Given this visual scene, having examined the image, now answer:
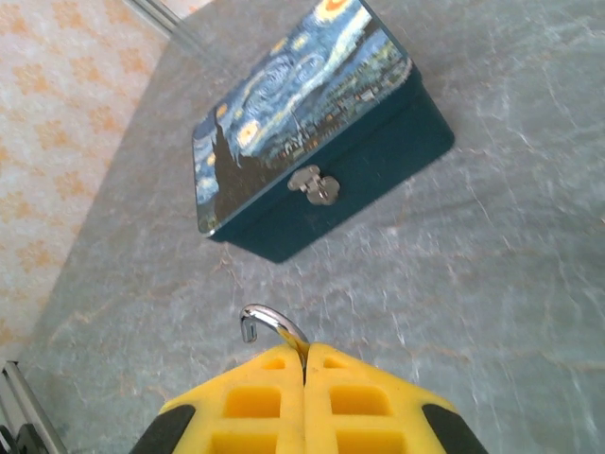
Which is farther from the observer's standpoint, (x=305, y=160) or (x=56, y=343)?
(x=56, y=343)

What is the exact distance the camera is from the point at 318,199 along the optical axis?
0.24m

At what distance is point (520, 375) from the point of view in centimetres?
17.3

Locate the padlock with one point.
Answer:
[272, 323]

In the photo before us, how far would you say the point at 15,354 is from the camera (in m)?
0.64

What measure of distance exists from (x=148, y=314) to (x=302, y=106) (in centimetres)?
29.4

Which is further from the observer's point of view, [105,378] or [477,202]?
[105,378]

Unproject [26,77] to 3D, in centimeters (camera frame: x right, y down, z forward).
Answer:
(-48.4, -25.4, 63.4)

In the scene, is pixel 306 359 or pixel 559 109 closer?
pixel 306 359

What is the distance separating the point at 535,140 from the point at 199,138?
0.800 ft

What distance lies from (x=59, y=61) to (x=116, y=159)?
0.21 m

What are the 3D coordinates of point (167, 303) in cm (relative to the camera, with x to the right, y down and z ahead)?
(-14.5, 8.3, 38.5)

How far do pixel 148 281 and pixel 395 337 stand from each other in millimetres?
317

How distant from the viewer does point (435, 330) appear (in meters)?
0.21

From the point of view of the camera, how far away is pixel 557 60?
219 millimetres

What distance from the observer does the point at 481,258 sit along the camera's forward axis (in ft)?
0.67

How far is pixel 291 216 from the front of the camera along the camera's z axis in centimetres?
25.4

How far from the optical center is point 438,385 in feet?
0.64
